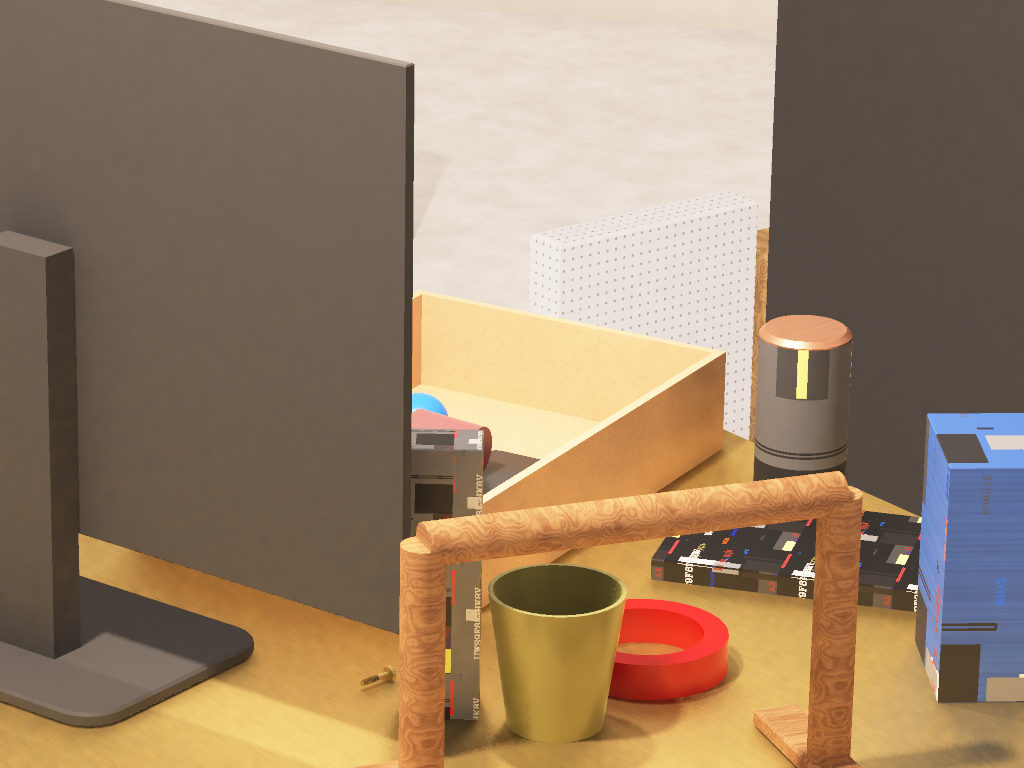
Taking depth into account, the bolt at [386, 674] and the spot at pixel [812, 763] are 0.30 m apart.
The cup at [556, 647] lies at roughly 2.62 m from the camera.
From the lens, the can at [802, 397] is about 3.00 m away.
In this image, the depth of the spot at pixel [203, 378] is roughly 2.62 m.
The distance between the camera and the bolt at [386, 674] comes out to 2.73 m.
